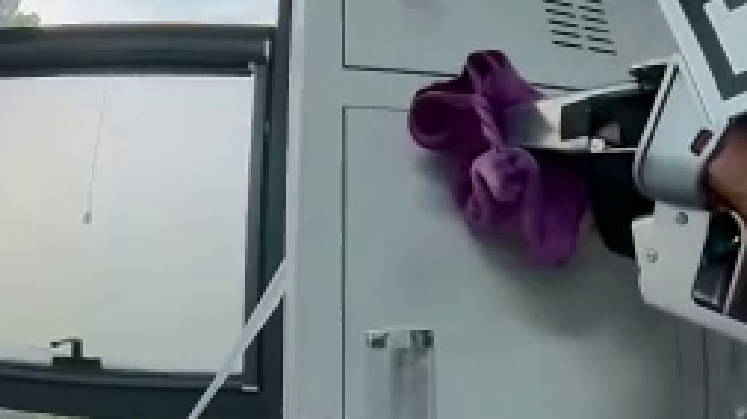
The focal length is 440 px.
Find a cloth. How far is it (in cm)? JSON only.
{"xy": [521, 196], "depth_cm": 23.1}
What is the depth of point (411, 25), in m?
0.32
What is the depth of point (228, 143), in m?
1.01
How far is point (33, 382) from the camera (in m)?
0.82
